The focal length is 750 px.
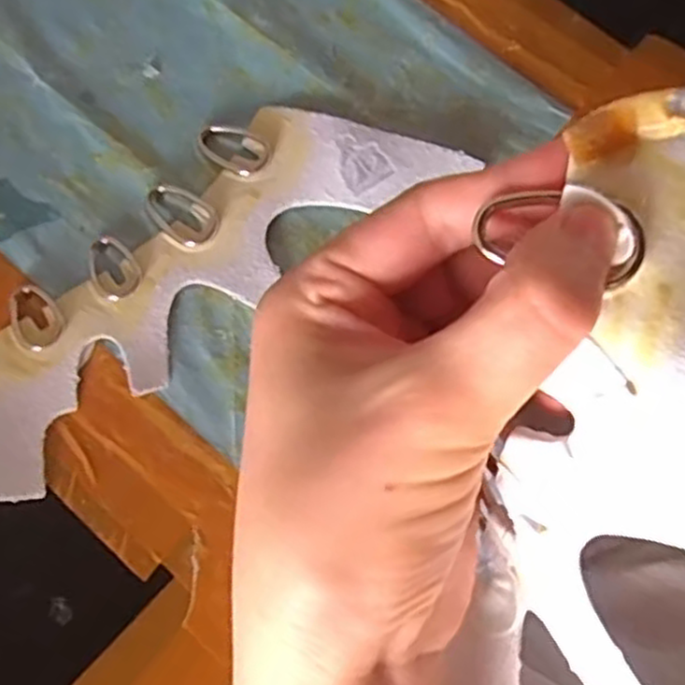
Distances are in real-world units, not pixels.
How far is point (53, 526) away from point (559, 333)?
0.212 m

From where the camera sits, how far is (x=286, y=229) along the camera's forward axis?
30.4cm

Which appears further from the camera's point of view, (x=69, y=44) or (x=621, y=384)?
(x=69, y=44)

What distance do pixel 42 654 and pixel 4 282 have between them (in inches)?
5.54

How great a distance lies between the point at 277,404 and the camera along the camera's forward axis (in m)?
0.158

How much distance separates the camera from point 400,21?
1.086 ft

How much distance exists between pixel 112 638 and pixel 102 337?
110 millimetres

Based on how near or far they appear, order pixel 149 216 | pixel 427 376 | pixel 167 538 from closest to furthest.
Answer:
pixel 427 376 → pixel 167 538 → pixel 149 216

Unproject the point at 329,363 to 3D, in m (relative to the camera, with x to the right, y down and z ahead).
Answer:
(-0.003, 0.005, 0.157)

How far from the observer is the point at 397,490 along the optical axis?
0.139 m

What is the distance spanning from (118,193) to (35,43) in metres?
0.085

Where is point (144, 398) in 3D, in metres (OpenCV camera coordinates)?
(-0.075, 0.021, 0.284)

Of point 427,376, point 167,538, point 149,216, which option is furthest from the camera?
point 149,216

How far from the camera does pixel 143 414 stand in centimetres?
28.3

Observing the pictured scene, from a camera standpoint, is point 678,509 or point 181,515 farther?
point 181,515

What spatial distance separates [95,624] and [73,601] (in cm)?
1.2

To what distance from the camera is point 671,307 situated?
147 millimetres

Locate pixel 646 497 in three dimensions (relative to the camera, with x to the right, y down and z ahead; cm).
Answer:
(5.9, 3.0, 14.6)

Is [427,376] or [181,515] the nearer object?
[427,376]

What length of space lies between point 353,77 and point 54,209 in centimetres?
13.8

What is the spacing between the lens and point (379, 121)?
1.034 ft

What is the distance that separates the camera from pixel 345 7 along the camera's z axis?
1.090 feet

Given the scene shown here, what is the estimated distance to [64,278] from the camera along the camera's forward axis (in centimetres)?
29.6
